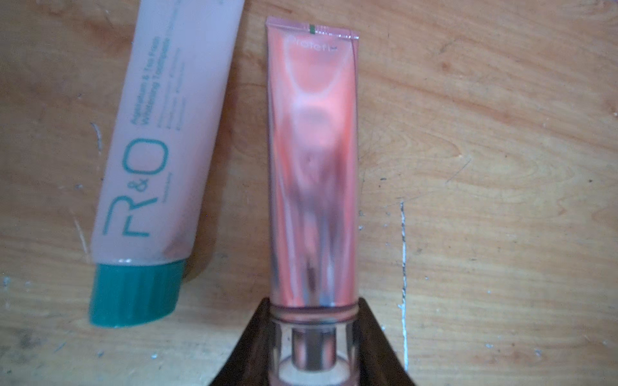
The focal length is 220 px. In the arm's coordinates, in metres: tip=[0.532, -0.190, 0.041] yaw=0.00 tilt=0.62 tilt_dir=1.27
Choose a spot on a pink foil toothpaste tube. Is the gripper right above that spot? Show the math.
Pink foil toothpaste tube: at (327, 266)
Where the gripper would land: (310, 310)
Offset right in the picture ≈ 0.006 m
Offset up in the picture ≈ 0.018 m
Picture right, in the arm's axes = (cos(yaw), sin(yaw)) = (cos(0.00), sin(0.00)) = (1.000, 0.000)
Picture up, in the arm's axes = (-sin(yaw), cos(yaw)) = (0.000, 1.000)
Move = offset right * picture right + offset up * picture up = 0.006 * (1.000, 0.000) + 0.018 * (0.000, 1.000) = (0.006, 0.018) m
Goal = tip + move = (0.532, -0.190) + (0.006, 0.018) = (0.538, -0.172) m
Length of the move = sqrt(0.006^2 + 0.018^2) = 0.019 m
Lined up (within 0.02 m)? 0.019 < 0.02, so yes
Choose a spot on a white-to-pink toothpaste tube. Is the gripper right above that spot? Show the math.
White-to-pink toothpaste tube: at (168, 117)
Where the gripper would land: (310, 310)
Offset right in the picture ≈ -0.061 m
Offset up in the picture ≈ 0.077 m
Picture right, in the arm's axes = (cos(yaw), sin(yaw)) = (cos(0.00), sin(0.00)) = (1.000, 0.000)
Picture up, in the arm's axes = (-sin(yaw), cos(yaw)) = (0.000, 1.000)
Move = offset right * picture right + offset up * picture up = -0.061 * (1.000, 0.000) + 0.077 * (0.000, 1.000) = (-0.061, 0.077) m
Goal = tip + move = (0.532, -0.190) + (-0.061, 0.077) = (0.471, -0.113) m
Length of the move = sqrt((-0.061)^2 + 0.077^2) = 0.098 m
Lined up (within 0.02 m)? 0.098 >= 0.02, so no
